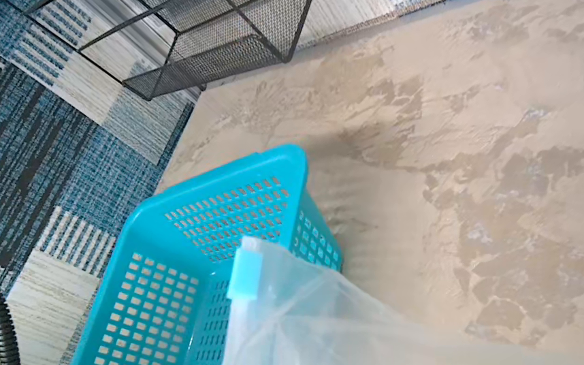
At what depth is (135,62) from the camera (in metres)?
0.845

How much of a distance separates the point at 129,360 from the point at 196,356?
66 millimetres

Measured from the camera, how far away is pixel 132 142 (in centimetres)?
83.1

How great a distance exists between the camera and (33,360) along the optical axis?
2.293ft

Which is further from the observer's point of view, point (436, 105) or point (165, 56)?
point (165, 56)

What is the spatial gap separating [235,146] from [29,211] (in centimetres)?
32.9

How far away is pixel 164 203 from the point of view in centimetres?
47.4

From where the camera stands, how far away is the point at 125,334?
18.22 inches

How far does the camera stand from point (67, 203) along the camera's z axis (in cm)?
75.0

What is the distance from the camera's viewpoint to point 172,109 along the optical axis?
0.885m

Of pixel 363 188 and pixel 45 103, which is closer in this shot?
pixel 363 188

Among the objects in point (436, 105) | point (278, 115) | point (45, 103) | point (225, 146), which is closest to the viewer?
point (436, 105)

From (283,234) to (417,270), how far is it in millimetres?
118

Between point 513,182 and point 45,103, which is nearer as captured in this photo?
point 513,182

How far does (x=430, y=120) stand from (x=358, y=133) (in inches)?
3.30

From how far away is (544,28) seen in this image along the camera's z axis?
1.311 feet

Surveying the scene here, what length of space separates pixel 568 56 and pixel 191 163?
524mm

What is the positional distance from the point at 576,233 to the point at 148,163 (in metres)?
0.712

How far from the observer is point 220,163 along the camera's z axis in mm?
669

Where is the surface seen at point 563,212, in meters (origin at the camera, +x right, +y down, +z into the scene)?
(0.185, 0.020, 0.304)

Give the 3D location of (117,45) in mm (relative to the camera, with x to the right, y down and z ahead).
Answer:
(-289, -208, 825)

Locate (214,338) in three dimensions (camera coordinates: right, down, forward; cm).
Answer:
(-8.1, 15.5, 47.5)

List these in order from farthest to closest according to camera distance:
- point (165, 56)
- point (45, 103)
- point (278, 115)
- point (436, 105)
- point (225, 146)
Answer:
point (165, 56)
point (45, 103)
point (225, 146)
point (278, 115)
point (436, 105)
